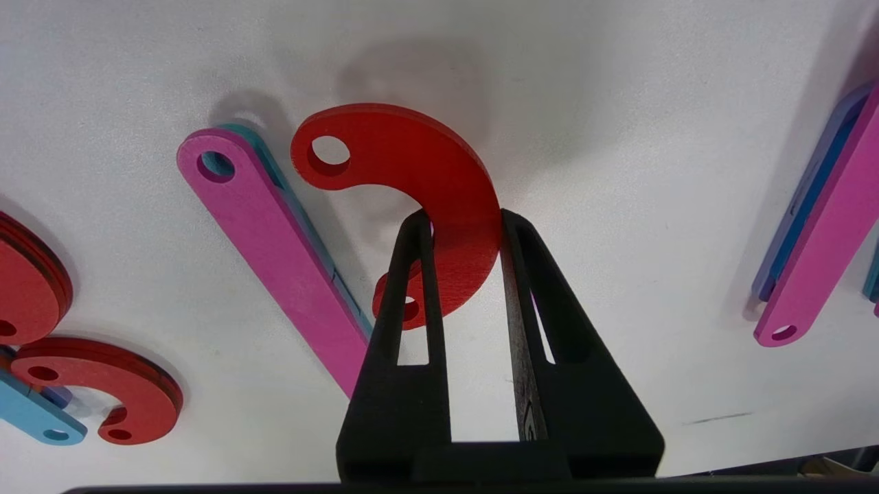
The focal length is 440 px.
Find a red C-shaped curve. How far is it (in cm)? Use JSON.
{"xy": [413, 156], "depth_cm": 10.9}
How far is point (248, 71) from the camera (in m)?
0.113
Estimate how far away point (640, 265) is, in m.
0.164
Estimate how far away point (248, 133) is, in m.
0.121
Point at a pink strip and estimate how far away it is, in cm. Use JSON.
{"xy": [239, 196], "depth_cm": 12.2}
